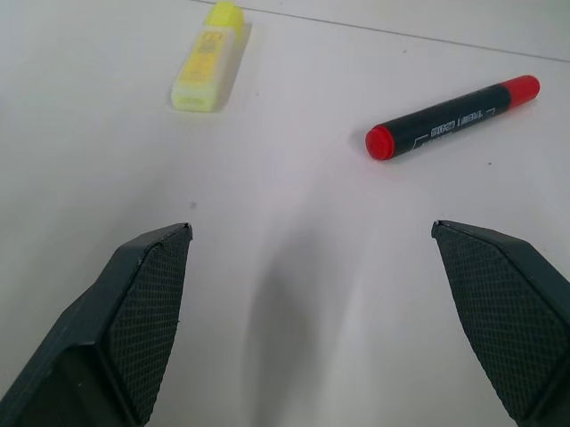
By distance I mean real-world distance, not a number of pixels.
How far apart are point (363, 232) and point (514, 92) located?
0.140 meters

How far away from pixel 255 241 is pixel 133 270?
0.085 m

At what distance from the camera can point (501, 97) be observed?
0.669 feet

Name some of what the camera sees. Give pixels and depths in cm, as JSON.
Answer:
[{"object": "marker", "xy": [452, 116], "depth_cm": 19.0}, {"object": "highlighter", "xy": [209, 56], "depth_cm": 21.6}]

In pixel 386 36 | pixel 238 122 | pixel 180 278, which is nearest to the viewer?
pixel 180 278

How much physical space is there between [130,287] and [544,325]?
0.073 m

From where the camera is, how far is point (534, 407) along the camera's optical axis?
2.46 inches

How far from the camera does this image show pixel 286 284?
13.9cm

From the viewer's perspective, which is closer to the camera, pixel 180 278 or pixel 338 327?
pixel 180 278

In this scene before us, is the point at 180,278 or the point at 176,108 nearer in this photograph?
the point at 180,278

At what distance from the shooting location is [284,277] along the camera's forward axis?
0.141 meters

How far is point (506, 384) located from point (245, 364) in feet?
0.256

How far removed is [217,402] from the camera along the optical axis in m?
0.111

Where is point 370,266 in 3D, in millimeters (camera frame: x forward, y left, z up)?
(146, -37, -22)

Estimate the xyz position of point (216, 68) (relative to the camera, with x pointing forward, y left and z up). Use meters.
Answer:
(0.211, 0.038, 0.087)

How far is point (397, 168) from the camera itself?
0.597 ft

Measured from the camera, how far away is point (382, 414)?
0.367 ft

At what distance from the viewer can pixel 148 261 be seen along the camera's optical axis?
0.233 ft
